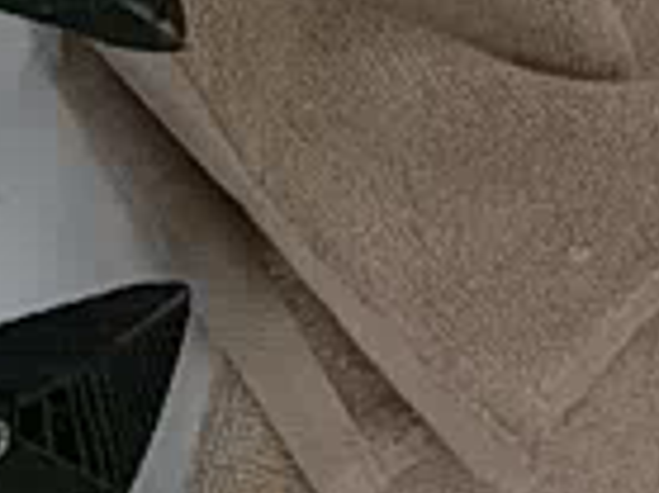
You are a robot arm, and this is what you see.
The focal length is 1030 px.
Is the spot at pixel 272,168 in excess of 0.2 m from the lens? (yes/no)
Yes.
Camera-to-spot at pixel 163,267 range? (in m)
0.25
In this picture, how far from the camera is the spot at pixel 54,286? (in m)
0.25
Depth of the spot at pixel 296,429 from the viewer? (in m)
0.25
